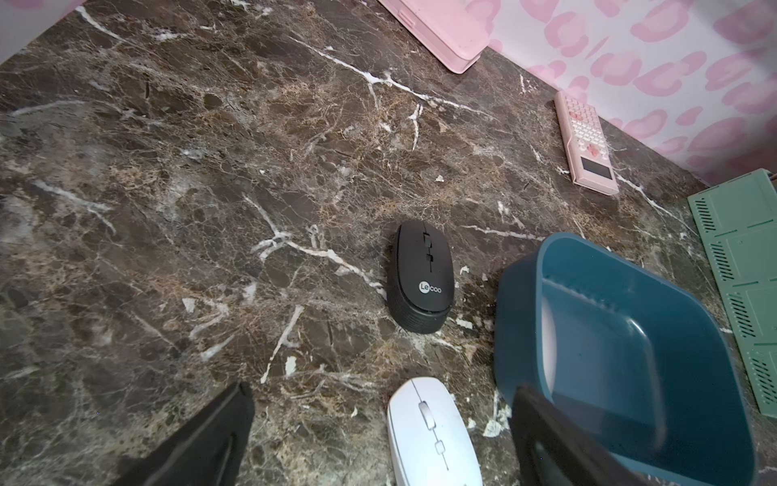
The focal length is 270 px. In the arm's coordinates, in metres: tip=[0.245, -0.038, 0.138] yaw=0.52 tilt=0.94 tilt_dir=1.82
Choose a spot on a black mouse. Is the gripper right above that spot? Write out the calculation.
Black mouse: at (419, 289)
Where the gripper would land: (323, 385)
Gap right in the picture ≈ 0.068 m
Gap up in the picture ≈ 0.066 m
Picture right, in the arm's axes = (cos(yaw), sin(yaw)) = (cos(0.52), sin(0.52)) = (0.868, 0.497)
Picture up, in the arm's axes = (-sin(yaw), cos(yaw)) = (-0.497, 0.868)
Move = gap right * picture right + gap up * picture up = 0.068 * (0.868, 0.497) + 0.066 * (-0.497, 0.868) = (0.026, 0.091) m
New position = tip + move = (0.245, -0.038) + (0.026, 0.091) = (0.271, 0.053) m
Length of the move = sqrt(0.026^2 + 0.091^2) = 0.095 m
Lined up (within 0.02 m)? 0.095 >= 0.02, so no
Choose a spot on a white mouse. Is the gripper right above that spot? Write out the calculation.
White mouse: at (433, 452)
Where the gripper would land: (323, 385)
Gap right in the picture ≈ 0.074 m
Gap up in the picture ≈ -0.039 m
Picture right, in the arm's axes = (cos(yaw), sin(yaw)) = (cos(0.52), sin(0.52)) = (0.868, 0.497)
Picture up, in the arm's axes = (-sin(yaw), cos(yaw)) = (-0.497, 0.868)
Move = gap right * picture right + gap up * picture up = 0.074 * (0.868, 0.497) + (-0.039) * (-0.497, 0.868) = (0.084, 0.003) m
New position = tip + move = (0.245, -0.038) + (0.084, 0.003) = (0.329, -0.035) m
Length of the move = sqrt(0.084^2 + 0.003^2) = 0.084 m
Lined up (within 0.02 m)? 0.084 >= 0.02, so no
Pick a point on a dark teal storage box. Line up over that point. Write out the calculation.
Dark teal storage box: at (646, 387)
Where the gripper would land: (323, 385)
Gap right in the picture ≈ 0.357 m
Gap up in the picture ≈ -0.006 m
Picture right, in the arm's axes = (cos(yaw), sin(yaw)) = (cos(0.52), sin(0.52)) = (0.868, 0.497)
Picture up, in the arm's axes = (-sin(yaw), cos(yaw)) = (-0.497, 0.868)
Move = gap right * picture right + gap up * picture up = 0.357 * (0.868, 0.497) + (-0.006) * (-0.497, 0.868) = (0.313, 0.172) m
New position = tip + move = (0.245, -0.038) + (0.313, 0.172) = (0.558, 0.134) m
Length of the move = sqrt(0.313^2 + 0.172^2) = 0.357 m
Lined up to begin with (within 0.02 m)? 0.357 >= 0.02, so no
